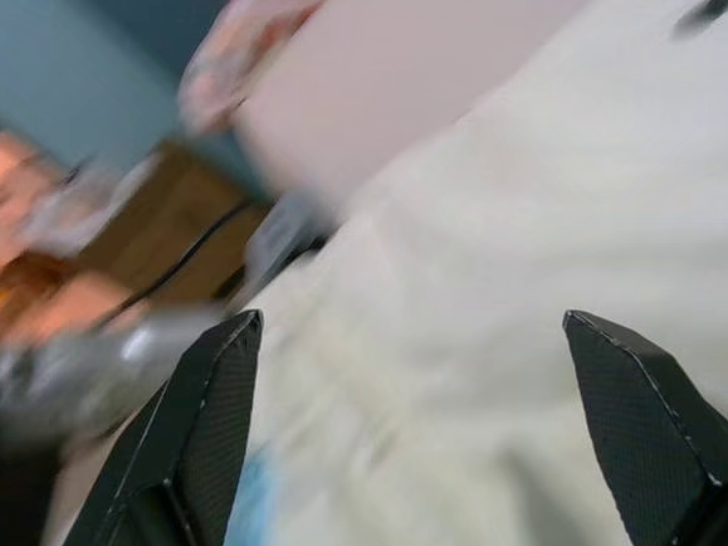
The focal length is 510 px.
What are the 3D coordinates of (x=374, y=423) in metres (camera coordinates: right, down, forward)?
(0.004, 0.057, 0.196)

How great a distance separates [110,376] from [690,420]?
1.064ft

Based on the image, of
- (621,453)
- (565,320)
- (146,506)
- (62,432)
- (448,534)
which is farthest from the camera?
(62,432)

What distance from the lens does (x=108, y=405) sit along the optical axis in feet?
1.051

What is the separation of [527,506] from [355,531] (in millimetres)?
62

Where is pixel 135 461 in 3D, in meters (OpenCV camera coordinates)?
(-0.031, 0.025, 0.069)

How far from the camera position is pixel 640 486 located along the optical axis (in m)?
0.081

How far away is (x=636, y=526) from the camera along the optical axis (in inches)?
3.23

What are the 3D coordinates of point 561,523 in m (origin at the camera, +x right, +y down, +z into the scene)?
(0.050, 0.064, 0.131)

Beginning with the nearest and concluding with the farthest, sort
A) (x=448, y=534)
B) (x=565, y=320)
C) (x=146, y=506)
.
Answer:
(x=146, y=506)
(x=565, y=320)
(x=448, y=534)

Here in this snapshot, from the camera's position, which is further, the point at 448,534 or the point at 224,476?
the point at 448,534

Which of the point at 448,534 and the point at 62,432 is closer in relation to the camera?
the point at 448,534

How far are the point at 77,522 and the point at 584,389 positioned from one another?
3.61 inches

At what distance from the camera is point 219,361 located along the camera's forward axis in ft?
0.281

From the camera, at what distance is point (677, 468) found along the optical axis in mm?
72

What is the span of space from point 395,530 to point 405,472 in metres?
0.018

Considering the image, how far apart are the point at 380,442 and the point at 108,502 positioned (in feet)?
0.443

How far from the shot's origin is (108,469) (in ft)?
0.229

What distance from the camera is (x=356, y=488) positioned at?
0.600 feet

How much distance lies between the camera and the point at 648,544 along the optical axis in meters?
0.079

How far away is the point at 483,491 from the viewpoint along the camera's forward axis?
0.152 metres

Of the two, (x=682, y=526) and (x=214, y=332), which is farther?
(x=214, y=332)
